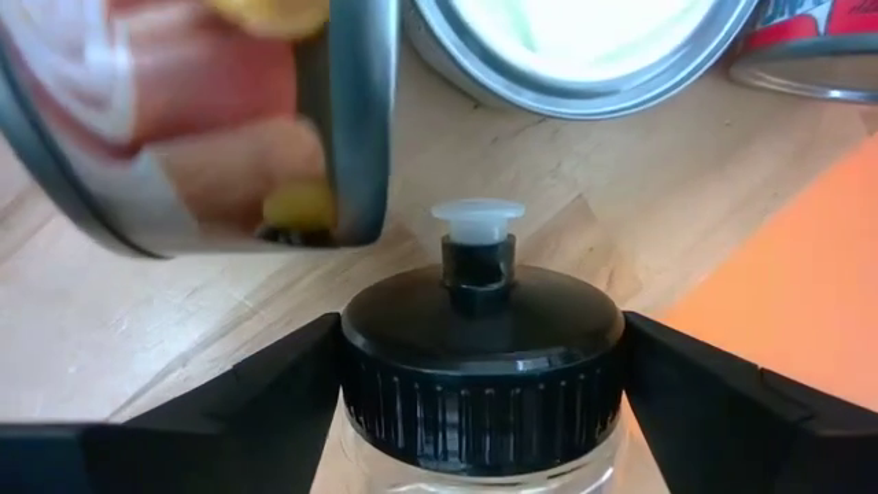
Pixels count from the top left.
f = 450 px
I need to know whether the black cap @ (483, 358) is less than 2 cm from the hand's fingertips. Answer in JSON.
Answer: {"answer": false}
